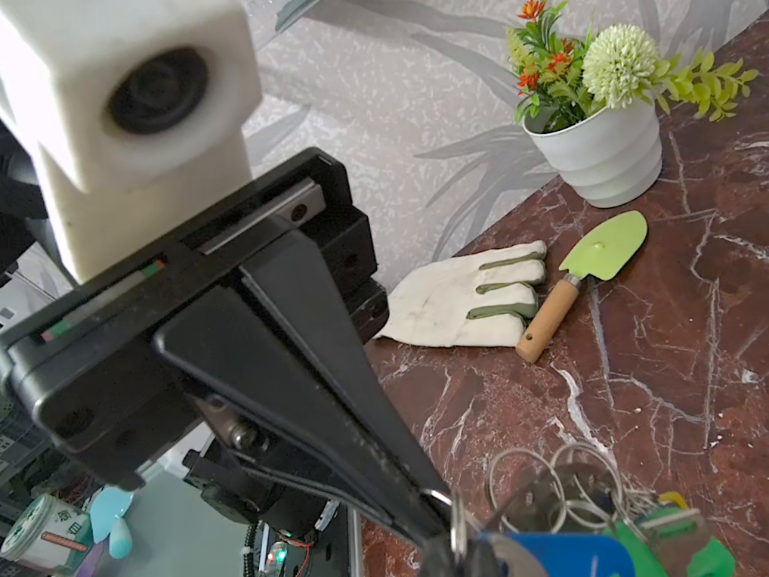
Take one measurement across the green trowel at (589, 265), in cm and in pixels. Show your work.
Actual size ~ 18.2 cm
Endpoints: (518, 342), (639, 212)
Apparent size = sqrt((639 - 518)**2 + (342 - 212)**2) = 178 px
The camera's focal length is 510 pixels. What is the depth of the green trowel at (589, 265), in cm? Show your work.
Distance = focal length * actual size / apparent size = 510 * 18.2 / 178 = 52.1 cm
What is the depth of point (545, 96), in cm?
51.4
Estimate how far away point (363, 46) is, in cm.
63.0
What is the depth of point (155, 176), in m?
0.094
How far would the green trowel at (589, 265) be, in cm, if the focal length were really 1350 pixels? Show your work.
Distance = focal length * actual size / apparent size = 1350 * 18.2 / 178 = 138.0 cm
